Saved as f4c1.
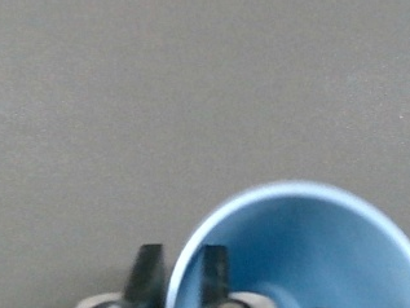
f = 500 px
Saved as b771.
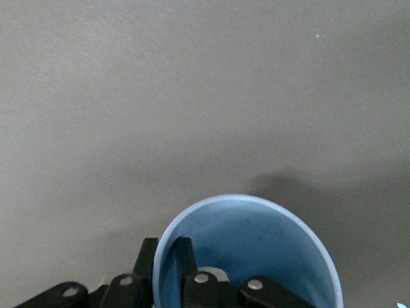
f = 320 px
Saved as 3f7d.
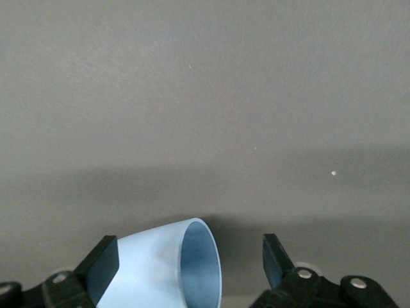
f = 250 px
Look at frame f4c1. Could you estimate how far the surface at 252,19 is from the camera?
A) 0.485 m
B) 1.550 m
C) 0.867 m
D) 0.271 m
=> D) 0.271 m
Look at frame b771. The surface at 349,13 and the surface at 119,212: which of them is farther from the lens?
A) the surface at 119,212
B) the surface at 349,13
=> A) the surface at 119,212
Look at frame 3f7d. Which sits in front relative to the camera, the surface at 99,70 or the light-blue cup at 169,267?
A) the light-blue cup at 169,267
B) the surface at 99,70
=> A) the light-blue cup at 169,267
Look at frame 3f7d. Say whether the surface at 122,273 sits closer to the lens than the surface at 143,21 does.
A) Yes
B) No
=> A) Yes
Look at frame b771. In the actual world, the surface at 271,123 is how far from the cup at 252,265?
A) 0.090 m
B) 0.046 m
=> A) 0.090 m
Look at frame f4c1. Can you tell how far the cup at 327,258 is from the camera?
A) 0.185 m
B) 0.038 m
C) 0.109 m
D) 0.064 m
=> A) 0.185 m
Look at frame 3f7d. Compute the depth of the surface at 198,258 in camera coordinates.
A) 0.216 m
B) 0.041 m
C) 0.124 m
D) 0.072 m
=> A) 0.216 m
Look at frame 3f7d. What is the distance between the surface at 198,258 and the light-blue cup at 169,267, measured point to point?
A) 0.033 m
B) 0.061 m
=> B) 0.061 m
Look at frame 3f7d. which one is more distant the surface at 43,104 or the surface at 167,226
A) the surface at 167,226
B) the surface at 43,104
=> B) the surface at 43,104
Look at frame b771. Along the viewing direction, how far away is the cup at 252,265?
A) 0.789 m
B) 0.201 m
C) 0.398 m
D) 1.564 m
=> B) 0.201 m
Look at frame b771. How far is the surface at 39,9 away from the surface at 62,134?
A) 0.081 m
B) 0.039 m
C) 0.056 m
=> A) 0.081 m
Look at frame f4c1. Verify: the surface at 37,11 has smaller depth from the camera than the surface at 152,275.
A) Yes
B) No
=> B) No
